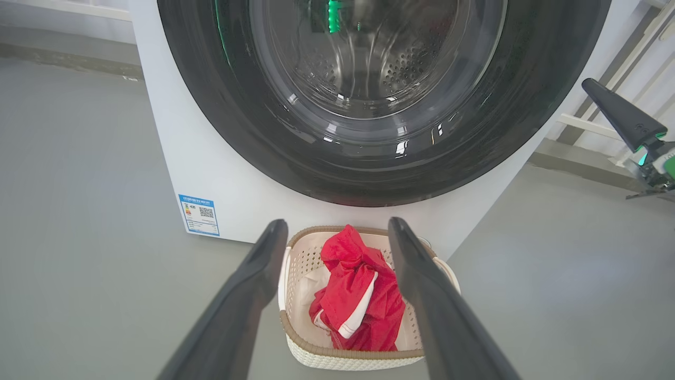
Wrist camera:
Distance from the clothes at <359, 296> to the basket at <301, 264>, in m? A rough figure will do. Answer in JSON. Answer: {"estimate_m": 0.16}
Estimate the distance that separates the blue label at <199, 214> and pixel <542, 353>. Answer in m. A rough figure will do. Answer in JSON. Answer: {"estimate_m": 0.75}
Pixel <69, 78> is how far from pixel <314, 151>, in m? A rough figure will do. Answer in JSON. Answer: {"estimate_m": 1.25}
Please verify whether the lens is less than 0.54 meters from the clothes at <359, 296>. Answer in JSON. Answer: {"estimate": true}
